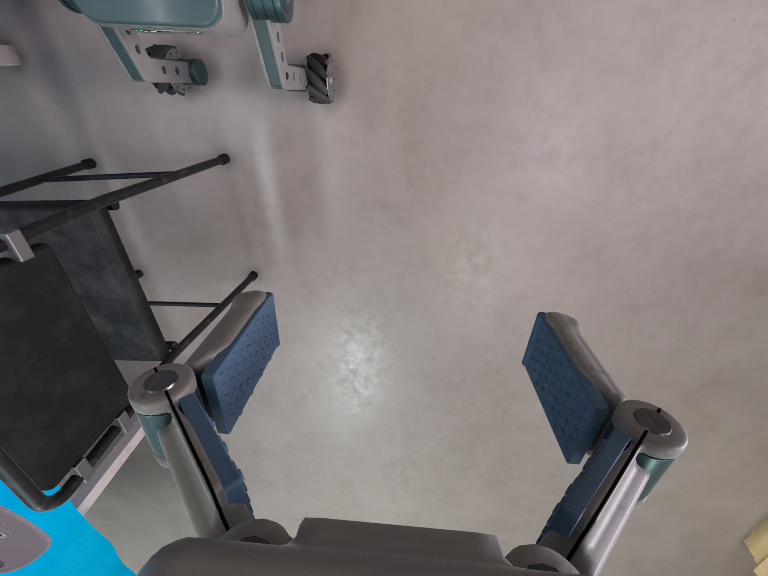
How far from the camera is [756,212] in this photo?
102.0 centimetres

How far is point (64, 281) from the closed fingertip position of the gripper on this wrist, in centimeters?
68.7

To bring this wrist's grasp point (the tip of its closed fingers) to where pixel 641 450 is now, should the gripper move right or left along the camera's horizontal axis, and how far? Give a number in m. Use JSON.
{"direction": "right", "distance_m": 0.053}

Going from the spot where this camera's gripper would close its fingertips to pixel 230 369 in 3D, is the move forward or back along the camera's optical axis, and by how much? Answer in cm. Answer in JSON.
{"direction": "back", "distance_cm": 3.5}

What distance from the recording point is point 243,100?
37.86 inches

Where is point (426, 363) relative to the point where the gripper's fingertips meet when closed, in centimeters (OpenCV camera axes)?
(16.2, 28.5, 125.9)

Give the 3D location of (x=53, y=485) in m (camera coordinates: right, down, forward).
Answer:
(-0.526, 0.314, 0.560)

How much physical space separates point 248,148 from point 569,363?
1111mm

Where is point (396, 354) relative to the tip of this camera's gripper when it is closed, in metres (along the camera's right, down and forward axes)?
(0.042, 0.246, 1.246)

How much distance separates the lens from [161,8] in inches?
21.39

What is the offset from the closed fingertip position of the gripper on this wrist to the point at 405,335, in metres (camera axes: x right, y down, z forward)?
(0.075, 0.165, 1.196)

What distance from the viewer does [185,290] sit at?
4.245 ft

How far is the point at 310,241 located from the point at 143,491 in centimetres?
195.3

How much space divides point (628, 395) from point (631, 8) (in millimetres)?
1296

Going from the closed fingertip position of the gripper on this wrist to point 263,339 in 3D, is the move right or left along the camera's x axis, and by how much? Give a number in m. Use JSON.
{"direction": "left", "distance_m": 0.049}

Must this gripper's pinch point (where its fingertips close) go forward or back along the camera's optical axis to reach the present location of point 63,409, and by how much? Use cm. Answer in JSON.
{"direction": "forward", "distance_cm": 43.8}

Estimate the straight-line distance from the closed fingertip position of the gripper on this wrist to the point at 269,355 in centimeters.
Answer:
5.1

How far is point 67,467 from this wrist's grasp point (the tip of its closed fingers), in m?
0.747

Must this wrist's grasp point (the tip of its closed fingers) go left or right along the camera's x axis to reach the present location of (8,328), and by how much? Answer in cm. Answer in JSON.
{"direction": "left", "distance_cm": 53.5}

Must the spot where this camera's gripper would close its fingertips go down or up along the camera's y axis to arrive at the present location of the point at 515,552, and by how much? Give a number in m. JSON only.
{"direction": "down", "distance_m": 0.030}
